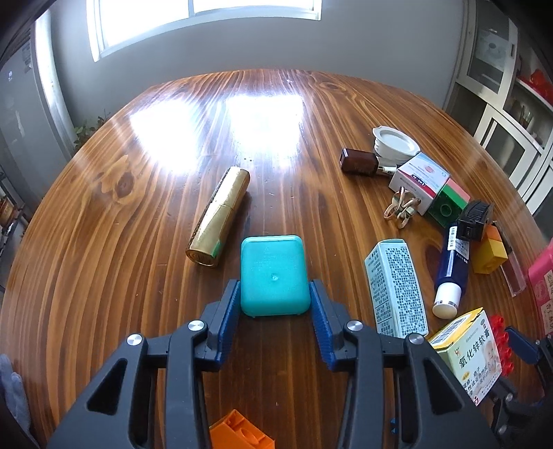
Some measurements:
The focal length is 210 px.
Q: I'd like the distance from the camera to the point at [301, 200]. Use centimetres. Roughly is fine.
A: 18cm.
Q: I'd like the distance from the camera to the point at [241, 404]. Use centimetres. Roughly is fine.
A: 9cm.
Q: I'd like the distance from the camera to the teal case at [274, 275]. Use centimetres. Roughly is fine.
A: 12cm.
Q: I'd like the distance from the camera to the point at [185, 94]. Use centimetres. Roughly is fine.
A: 38cm.
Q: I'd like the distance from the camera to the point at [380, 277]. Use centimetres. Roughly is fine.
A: 12cm.
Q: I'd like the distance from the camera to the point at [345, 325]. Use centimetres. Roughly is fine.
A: 8cm.
